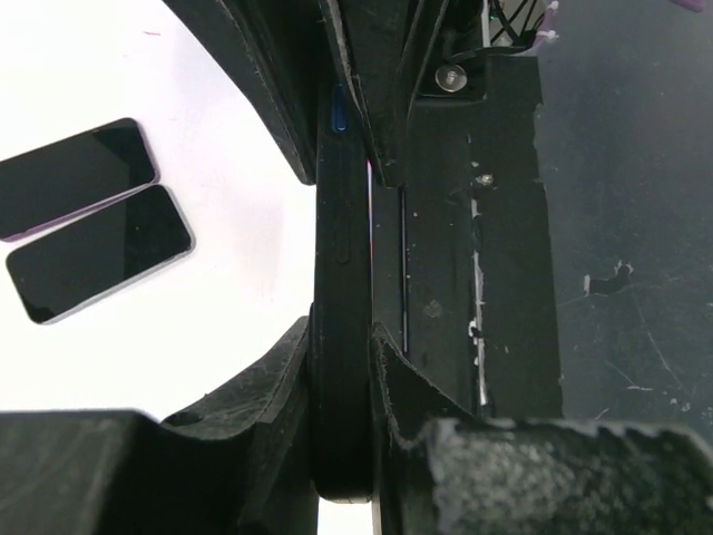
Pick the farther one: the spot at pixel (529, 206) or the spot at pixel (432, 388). the spot at pixel (529, 206)
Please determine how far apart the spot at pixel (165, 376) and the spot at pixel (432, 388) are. 14.2 inches
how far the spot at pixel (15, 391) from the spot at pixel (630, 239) 21.6 inches
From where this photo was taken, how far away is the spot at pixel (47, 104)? 17.7 inches
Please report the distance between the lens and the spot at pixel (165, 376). 15.7 inches
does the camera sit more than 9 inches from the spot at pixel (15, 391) yes
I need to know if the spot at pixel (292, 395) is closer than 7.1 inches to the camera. yes
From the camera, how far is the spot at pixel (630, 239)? 17.4 inches
